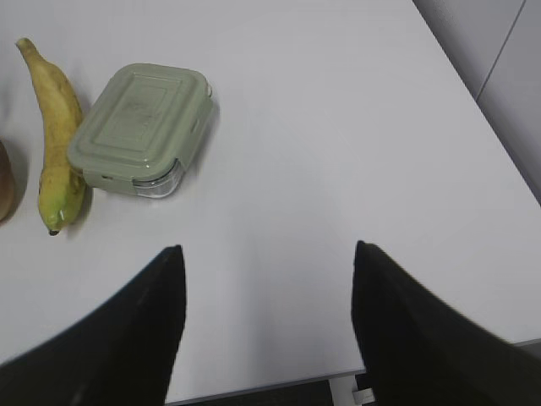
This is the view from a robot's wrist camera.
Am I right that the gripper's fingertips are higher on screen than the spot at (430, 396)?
Yes.

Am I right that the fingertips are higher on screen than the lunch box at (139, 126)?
No.

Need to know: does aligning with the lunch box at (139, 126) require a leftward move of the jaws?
yes

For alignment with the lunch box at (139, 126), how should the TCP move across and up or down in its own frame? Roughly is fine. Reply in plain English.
Go 111mm to the left and 33mm down.

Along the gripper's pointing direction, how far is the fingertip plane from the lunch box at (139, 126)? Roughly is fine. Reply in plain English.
270mm along the approach axis.

